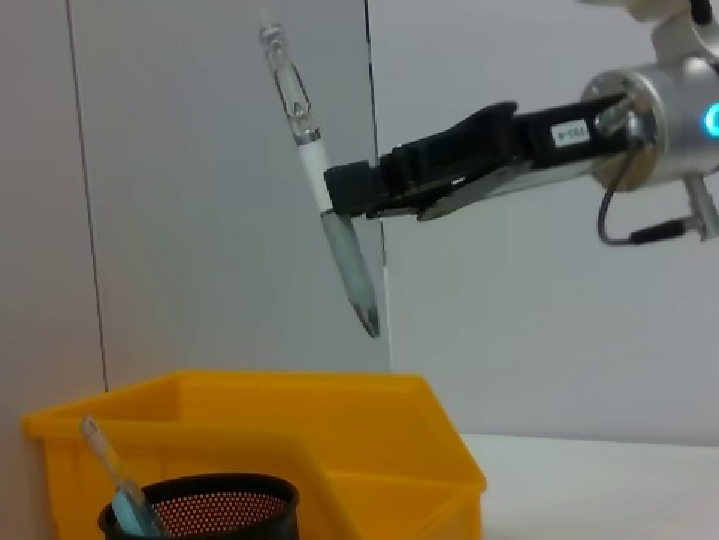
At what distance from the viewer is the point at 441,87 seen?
870 millimetres

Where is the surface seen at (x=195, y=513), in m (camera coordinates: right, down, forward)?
(-0.075, 0.111, 0.411)

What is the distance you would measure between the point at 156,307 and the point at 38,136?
0.464ft

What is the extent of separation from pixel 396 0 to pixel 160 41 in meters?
0.327

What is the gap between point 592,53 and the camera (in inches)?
32.08

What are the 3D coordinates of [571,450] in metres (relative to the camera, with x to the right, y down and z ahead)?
(0.183, 0.157, 0.805)

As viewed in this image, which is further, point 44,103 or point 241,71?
point 241,71

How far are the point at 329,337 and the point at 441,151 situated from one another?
40.9 centimetres

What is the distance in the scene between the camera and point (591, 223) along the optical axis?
825 millimetres

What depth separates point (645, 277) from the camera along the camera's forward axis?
811 mm

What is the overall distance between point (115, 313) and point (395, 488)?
0.669 ft

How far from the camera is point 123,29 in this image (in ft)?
1.928

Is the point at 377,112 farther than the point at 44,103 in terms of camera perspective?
Yes

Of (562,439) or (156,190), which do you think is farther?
(562,439)

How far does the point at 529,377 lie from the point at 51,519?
484 mm

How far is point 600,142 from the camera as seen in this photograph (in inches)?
16.84

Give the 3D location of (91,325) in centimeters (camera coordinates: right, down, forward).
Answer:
(-16.3, 3.4, 54.8)

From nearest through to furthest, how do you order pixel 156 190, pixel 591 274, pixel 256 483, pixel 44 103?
pixel 256 483
pixel 44 103
pixel 156 190
pixel 591 274

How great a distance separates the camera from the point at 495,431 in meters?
0.877

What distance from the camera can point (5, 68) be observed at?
49.8 cm

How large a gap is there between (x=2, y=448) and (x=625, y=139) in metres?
0.356

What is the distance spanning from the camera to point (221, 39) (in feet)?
2.249

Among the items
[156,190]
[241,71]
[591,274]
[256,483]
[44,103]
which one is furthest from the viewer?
[591,274]
